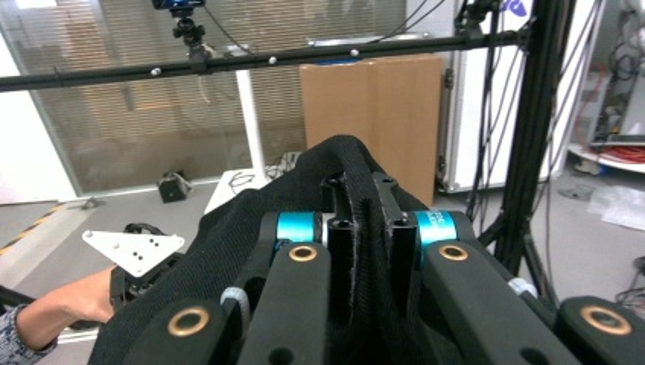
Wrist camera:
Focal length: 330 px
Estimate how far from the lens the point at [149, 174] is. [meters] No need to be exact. About 2.70 meters.
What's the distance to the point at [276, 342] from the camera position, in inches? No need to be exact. About 2 inches.
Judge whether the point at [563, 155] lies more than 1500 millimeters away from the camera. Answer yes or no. Yes.
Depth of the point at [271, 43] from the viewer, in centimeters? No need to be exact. About 223 centimeters.
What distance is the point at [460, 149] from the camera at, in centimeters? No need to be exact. About 193 centimeters.
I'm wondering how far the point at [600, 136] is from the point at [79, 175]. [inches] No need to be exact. About 158 inches.
